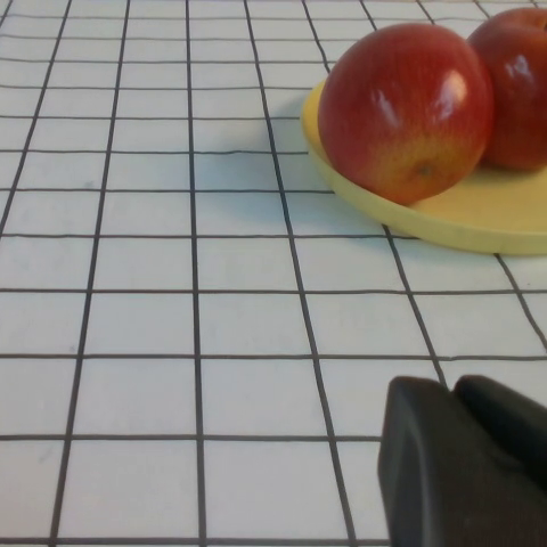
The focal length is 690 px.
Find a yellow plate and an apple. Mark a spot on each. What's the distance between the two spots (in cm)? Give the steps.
Yellow plate: pixel (492, 211), depth ~ 35.0 cm
Apple: pixel (403, 120), depth ~ 30.5 cm
Gap across the image ~ 6.9 cm
Depth gap = 35.0 - 30.5 = 4.5 cm
Straight-line distance = sqrt(gap across the image**2 + depth gap**2) = sqrt(6.9**2 + 4.5**2) = 8.2 cm
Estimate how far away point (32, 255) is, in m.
0.330
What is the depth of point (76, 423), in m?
0.257
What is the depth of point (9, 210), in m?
0.357
